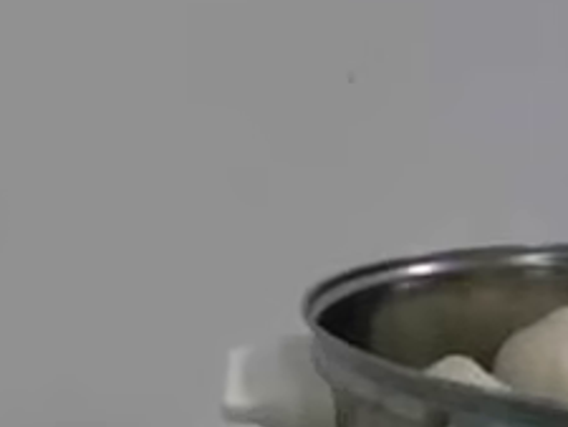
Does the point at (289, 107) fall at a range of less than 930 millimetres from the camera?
yep

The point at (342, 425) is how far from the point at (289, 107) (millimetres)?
Around 393 millimetres.

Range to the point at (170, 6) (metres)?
Its depth is about 0.652 metres.

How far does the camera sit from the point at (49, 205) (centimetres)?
66.1 centimetres, roughly.

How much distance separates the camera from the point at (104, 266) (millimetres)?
It's about 672 millimetres away.

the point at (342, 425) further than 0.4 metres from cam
nope

